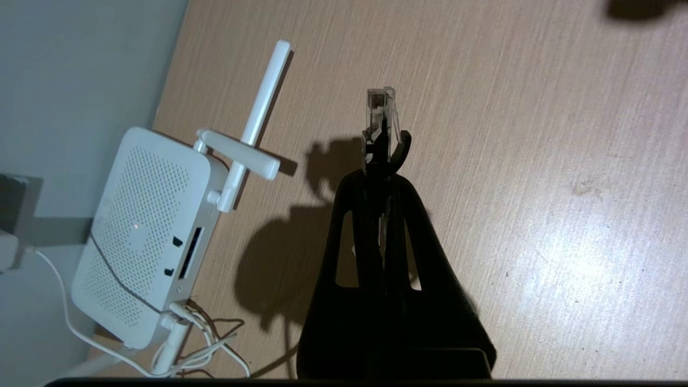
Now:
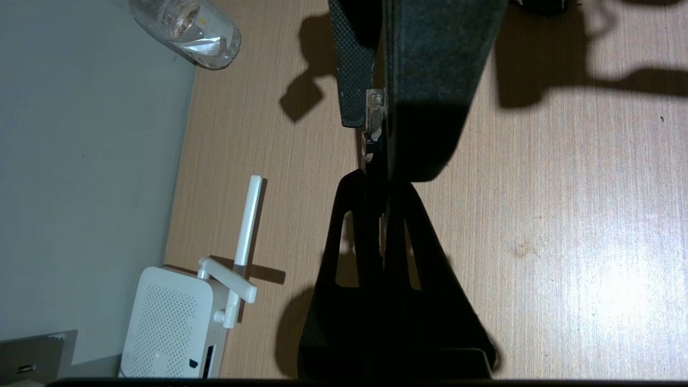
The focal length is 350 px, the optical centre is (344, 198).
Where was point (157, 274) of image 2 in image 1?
[144, 137]
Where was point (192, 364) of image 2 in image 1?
[176, 242]
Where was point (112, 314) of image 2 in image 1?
[86, 171]
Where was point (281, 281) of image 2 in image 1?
[291, 173]
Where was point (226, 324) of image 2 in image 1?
[220, 207]
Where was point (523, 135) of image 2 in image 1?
[625, 55]
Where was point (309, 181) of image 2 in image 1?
[347, 63]
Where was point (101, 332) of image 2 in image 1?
[71, 189]
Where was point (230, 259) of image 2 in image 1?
[234, 136]
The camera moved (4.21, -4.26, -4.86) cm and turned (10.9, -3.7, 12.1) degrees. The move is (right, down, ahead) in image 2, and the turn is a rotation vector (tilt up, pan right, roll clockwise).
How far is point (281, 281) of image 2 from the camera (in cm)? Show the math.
In image 1: (291, 173)
Lens distortion: small
Without the rotation = (291, 173) rotated by (-10.9, 3.7, -12.1) degrees = (317, 249)
Disparity in x = 317 - 281 = 36 px
Pixels from centre = 317 - 344 = -27 px
Depth = (focal length * move right - pixels from centre * move ahead) / disparity = (350 * 4.21 - (-27) * (-4.86)) / 36 = (1473.5 - 131.22) / 36 = 1342.28 / 36 = 37.3 cm
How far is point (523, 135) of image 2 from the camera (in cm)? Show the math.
In image 1: (625, 55)
Lens distortion: small
Without the rotation = (625, 55) rotated by (-10.9, 3.7, -12.1) degrees = (612, 67)
Disparity in x = 612 - 523 = 89 px
Pixels from centre = 612 - 344 = 268 px
Depth = (focal length * move right - pixels from centre * move ahead) / disparity = (350 * 4.21 - 268 * (-4.86)) / 89 = (1473.5 - (-1302.48)) / 89 = 2775.98 / 89 = 31.2 cm
